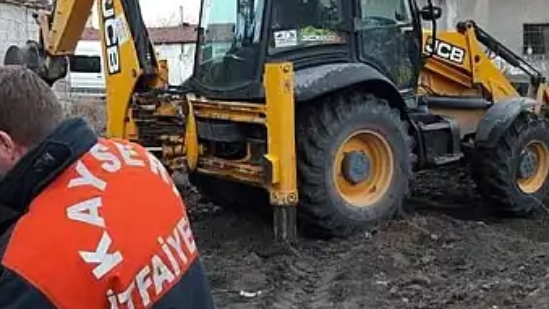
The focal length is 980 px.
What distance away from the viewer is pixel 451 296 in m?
6.71

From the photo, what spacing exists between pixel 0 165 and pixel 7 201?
0.13 metres

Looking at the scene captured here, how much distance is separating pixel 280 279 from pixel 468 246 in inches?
68.1

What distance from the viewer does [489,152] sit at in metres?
9.63

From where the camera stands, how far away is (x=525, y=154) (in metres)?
9.93

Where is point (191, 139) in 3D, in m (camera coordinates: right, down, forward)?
(-0.72, -0.13, 8.56)

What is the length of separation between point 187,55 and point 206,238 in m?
23.6

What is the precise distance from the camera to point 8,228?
87.2 inches

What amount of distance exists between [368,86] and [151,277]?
22.4 ft

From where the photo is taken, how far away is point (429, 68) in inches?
407

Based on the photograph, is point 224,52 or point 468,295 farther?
point 224,52

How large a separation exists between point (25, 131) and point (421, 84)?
333 inches

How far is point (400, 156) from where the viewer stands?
345 inches

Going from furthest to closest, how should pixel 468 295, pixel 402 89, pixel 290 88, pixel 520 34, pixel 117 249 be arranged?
pixel 520 34 → pixel 402 89 → pixel 290 88 → pixel 468 295 → pixel 117 249

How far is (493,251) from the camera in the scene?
822 centimetres

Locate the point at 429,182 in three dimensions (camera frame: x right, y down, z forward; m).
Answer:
(1.79, 0.32, 11.69)

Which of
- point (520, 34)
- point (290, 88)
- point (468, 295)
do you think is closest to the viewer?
point (468, 295)

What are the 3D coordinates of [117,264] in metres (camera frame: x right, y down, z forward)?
(-0.32, 0.22, 1.96)

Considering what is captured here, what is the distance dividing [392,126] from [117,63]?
2.50 meters

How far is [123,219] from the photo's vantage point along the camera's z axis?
6.62 feet

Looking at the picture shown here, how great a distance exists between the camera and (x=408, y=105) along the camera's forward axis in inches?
371

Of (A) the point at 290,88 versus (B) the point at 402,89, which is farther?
(B) the point at 402,89

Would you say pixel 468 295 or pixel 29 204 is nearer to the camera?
pixel 29 204
